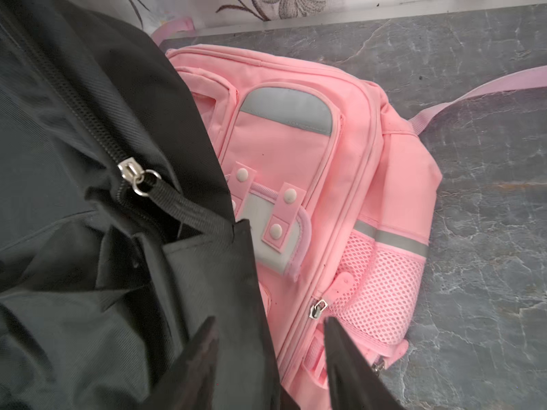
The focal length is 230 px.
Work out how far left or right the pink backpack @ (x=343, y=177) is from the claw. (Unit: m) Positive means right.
+0.062
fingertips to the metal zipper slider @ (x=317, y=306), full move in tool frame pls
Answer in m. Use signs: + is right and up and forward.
(+0.039, -0.066, +0.067)
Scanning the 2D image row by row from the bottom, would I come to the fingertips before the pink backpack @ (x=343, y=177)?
yes
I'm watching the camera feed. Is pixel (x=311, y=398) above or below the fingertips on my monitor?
below
